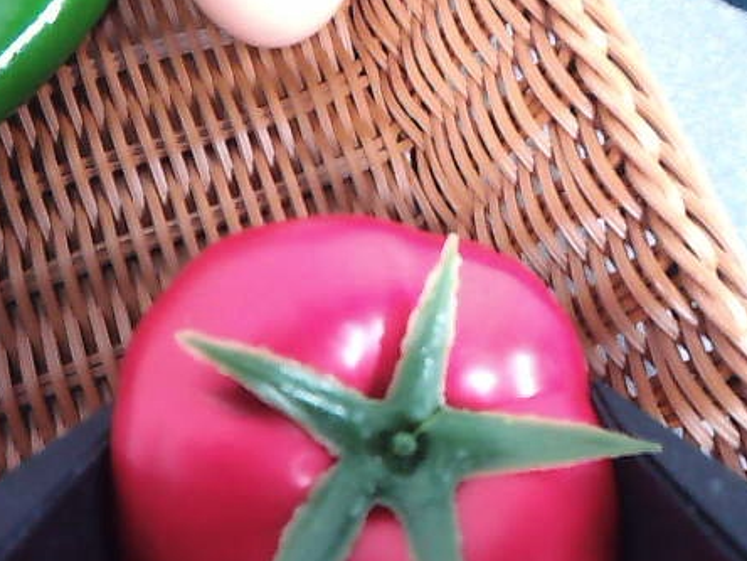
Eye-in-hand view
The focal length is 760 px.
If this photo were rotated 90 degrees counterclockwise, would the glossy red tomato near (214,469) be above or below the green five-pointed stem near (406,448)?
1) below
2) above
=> 1
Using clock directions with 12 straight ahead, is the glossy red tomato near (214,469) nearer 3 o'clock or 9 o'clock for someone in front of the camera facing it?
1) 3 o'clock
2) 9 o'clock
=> 1
